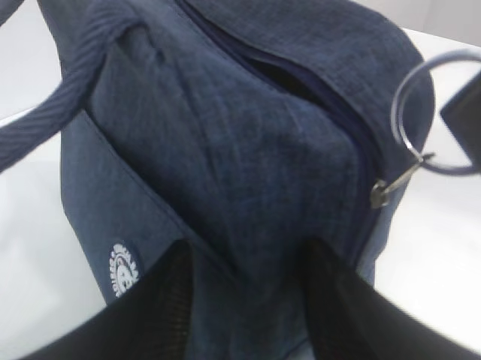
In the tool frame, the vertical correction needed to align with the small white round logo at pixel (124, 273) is 0.035 m down.
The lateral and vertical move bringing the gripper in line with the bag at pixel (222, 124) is 0.008 m to the left and 0.049 m up.
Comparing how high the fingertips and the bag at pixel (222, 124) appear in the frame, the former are lower.
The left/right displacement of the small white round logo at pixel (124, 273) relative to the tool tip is 0.059 m to the left.
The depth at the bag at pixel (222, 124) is 0.108 m.
